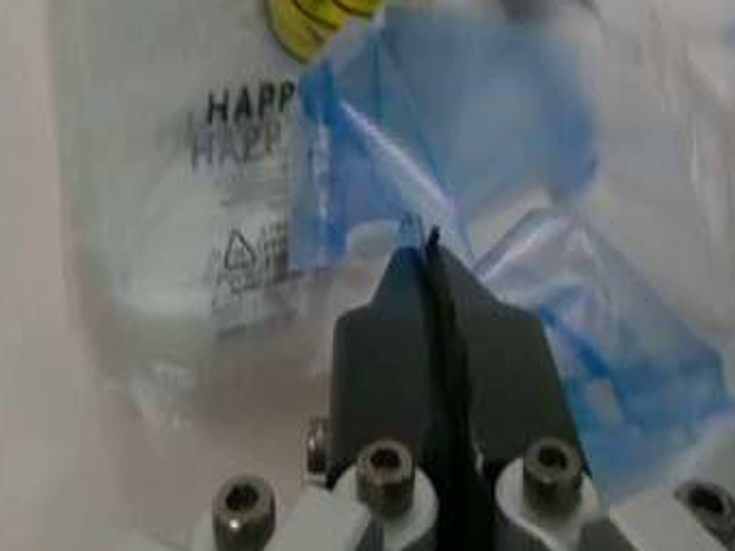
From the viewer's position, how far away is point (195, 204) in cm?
39.8

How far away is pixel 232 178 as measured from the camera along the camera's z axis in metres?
0.407

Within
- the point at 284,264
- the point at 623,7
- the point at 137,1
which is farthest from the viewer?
the point at 623,7

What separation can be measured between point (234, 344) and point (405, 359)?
315 mm

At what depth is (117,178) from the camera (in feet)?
1.224

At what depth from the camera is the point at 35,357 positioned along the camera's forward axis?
43.8 centimetres

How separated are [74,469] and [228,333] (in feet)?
0.482

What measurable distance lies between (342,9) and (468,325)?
0.338 meters

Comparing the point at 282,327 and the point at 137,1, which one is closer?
the point at 137,1

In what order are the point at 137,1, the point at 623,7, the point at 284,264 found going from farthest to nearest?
the point at 623,7 > the point at 284,264 > the point at 137,1

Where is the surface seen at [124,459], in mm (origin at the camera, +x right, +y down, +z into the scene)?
(-166, 95, 477)

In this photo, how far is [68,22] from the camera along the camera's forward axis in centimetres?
34.6

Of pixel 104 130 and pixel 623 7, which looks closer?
pixel 104 130

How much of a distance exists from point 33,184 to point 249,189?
0.129 m

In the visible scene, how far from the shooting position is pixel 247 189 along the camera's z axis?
0.412m

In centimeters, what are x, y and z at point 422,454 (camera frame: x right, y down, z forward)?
(0.7, 1.8, 9.3)

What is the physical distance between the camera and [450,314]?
118mm

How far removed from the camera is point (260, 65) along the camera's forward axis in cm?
40.8

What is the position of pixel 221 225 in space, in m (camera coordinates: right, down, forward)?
(-0.084, -0.021, 0.406)

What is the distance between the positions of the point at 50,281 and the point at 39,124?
0.073m

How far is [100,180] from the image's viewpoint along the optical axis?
369 mm

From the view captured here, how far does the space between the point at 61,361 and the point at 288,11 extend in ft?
0.721
